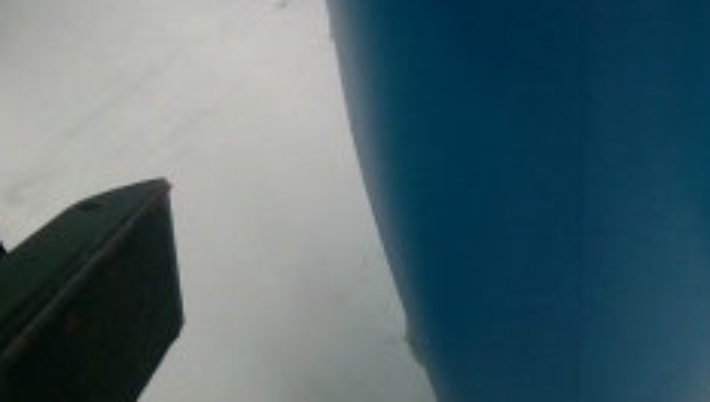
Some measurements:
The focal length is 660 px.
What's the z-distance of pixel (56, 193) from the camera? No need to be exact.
11in

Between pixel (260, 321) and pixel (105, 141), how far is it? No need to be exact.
5in

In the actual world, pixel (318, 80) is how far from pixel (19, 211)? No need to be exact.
5in

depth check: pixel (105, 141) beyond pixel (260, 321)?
yes

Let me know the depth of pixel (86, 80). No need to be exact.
13in

